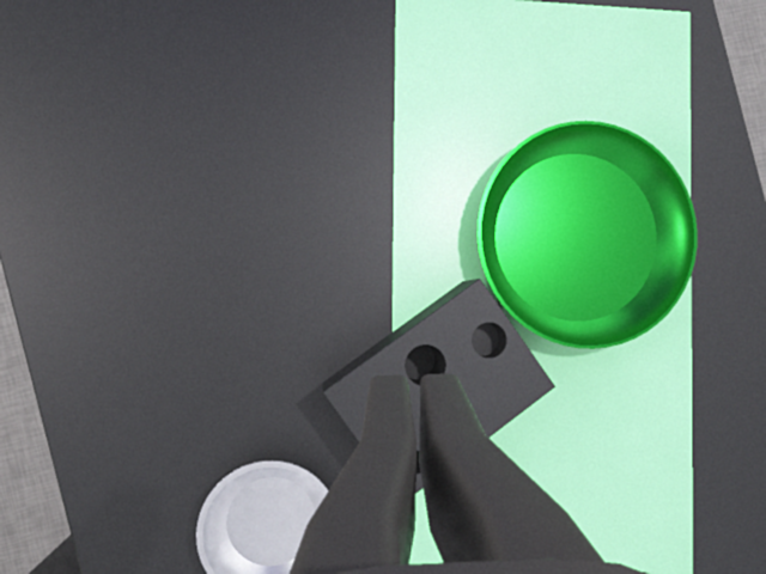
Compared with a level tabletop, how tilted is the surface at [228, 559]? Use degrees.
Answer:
47
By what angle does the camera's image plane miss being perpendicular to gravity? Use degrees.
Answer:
6
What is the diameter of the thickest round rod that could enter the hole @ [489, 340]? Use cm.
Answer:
2.2
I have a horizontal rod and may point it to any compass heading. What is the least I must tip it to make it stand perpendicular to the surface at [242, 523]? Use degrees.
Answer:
90
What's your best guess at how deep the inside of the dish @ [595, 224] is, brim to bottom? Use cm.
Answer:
1.9
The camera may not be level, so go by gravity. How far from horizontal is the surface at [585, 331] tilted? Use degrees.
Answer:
41
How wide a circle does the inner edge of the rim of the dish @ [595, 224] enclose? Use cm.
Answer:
14.3
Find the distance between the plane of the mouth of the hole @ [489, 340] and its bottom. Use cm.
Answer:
1.7
